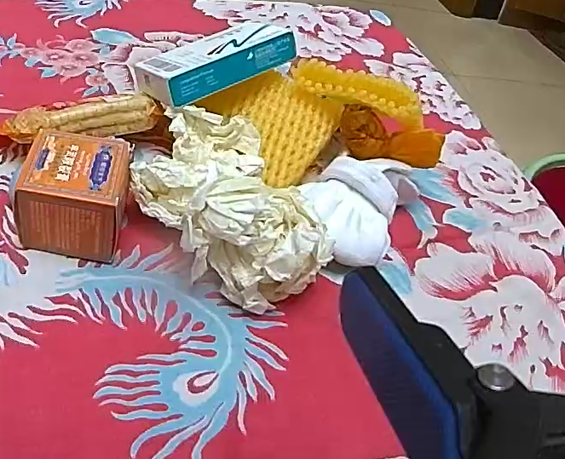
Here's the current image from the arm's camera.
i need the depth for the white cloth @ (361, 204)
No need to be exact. It's 28 centimeters away.
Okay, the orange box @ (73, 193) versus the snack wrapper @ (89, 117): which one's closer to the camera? Pretty sure it's the orange box.
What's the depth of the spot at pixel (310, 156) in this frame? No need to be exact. Depth: 31 centimeters.
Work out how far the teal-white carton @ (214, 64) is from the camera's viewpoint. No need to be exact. The teal-white carton @ (214, 64) sits about 28 centimeters away.
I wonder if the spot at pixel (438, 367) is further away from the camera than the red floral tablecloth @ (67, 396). no
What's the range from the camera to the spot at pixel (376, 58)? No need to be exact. Maybe 46 centimeters.
